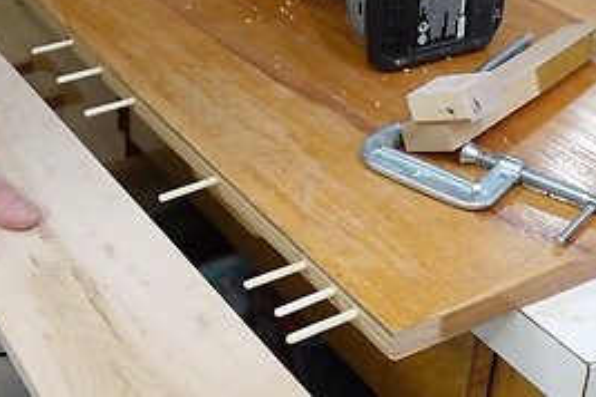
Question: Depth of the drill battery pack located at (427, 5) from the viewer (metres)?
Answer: 1.167

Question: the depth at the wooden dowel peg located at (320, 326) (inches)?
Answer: 39.0

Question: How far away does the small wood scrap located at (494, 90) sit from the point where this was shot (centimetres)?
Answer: 110.8

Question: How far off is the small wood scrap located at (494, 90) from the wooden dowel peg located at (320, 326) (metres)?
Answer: 0.218

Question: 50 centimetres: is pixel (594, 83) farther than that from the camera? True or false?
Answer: true

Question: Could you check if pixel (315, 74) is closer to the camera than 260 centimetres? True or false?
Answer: true

